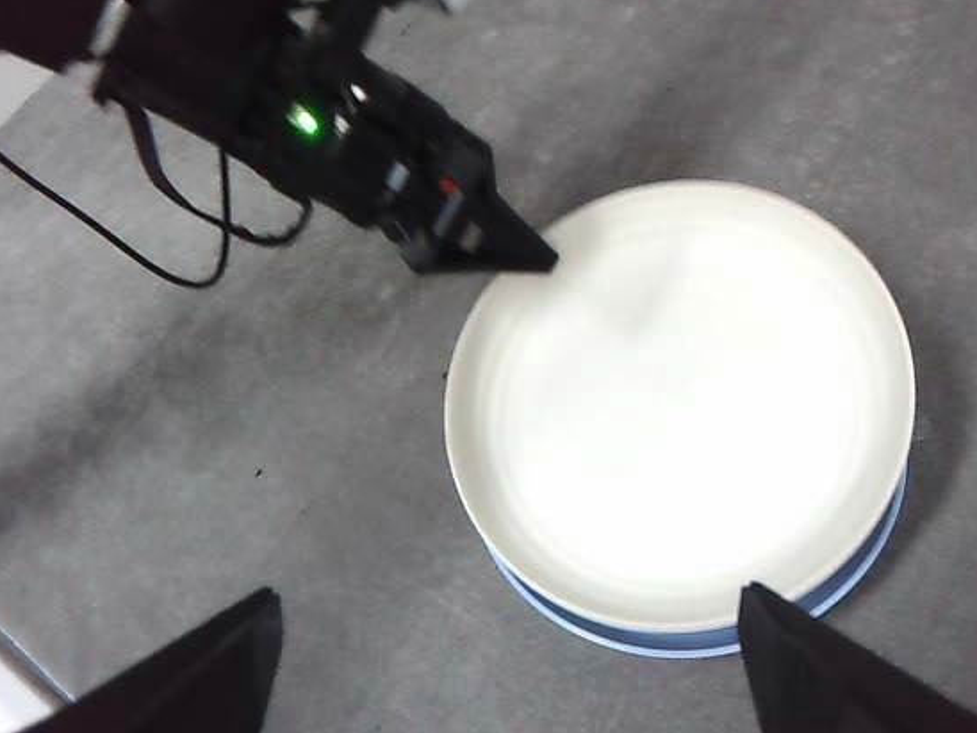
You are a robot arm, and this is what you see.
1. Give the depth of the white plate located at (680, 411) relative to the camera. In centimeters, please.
38 cm
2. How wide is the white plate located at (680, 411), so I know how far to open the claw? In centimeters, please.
20 cm
